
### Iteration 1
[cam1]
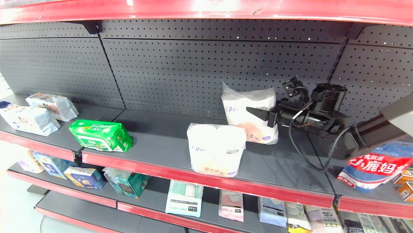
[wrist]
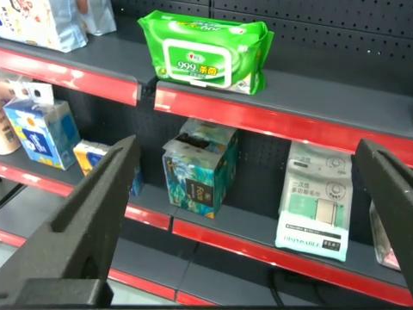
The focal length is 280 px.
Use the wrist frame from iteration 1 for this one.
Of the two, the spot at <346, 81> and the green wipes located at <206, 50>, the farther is the spot at <346, 81>.

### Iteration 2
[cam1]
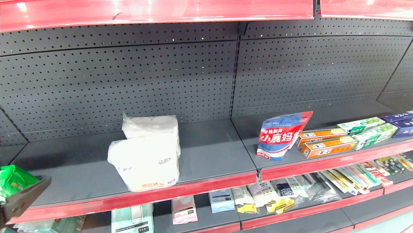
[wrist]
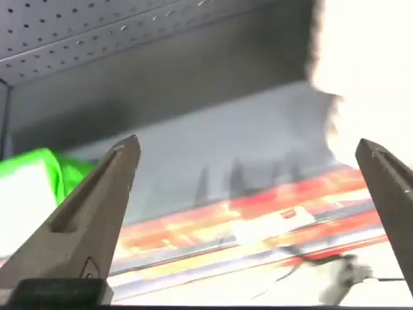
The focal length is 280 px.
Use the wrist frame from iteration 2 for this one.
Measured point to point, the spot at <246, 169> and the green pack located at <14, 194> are 24.7 centimetres apart.
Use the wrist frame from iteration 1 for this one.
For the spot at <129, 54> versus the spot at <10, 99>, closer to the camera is the spot at <129, 54>.
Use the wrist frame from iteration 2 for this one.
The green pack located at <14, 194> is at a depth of 29.5 centimetres.
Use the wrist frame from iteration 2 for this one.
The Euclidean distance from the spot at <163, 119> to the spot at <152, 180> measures 9.2 centimetres.
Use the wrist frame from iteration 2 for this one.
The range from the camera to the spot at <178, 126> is 40.1 centimetres.
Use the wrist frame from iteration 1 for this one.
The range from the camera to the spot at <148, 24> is 44.4 centimetres.
